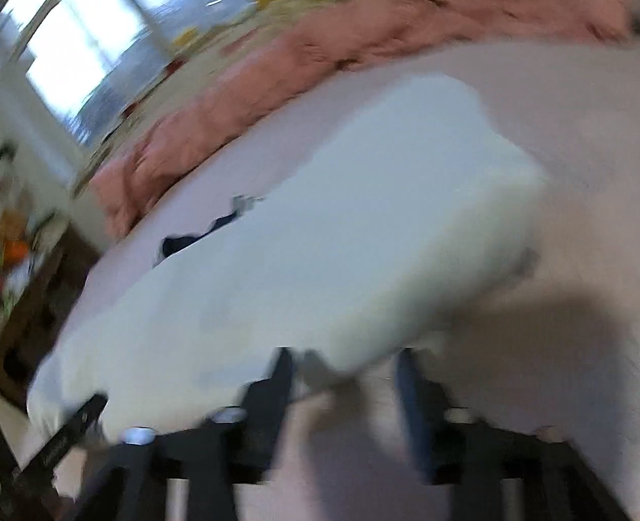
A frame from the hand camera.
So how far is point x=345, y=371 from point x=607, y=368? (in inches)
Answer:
Around 4.7 inches, point to point.
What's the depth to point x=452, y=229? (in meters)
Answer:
0.121 meters.
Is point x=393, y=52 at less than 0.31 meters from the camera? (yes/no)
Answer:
no
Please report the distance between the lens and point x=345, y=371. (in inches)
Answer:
Around 5.7 inches.
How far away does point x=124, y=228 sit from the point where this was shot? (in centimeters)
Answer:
It's 89.4 centimeters away.
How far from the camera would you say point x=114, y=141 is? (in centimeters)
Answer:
That's 110.4 centimeters.
